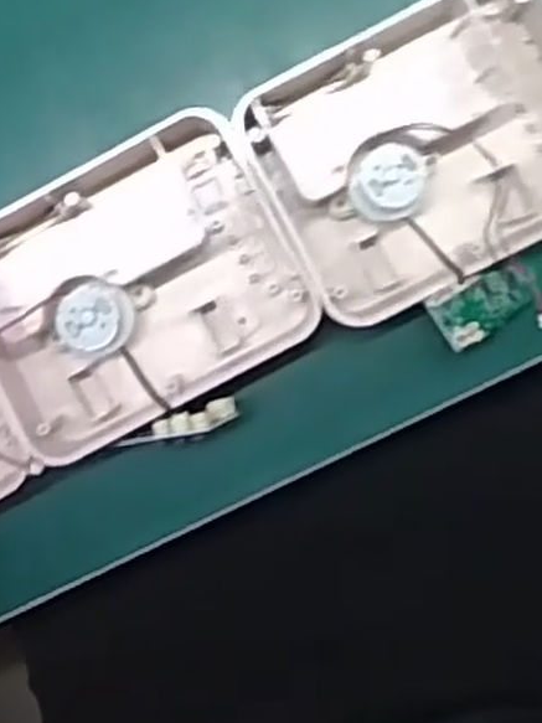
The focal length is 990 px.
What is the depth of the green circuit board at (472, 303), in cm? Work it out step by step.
Edges: (434, 325), (530, 278)
True size ≈ 4.0 cm
Apparent size = √((530 − 434)² + (325 − 278)²) = 107 px
Depth = focal length × true size ÷ apparent size = 990 × 4.0 ÷ 107 = 37.0 cm
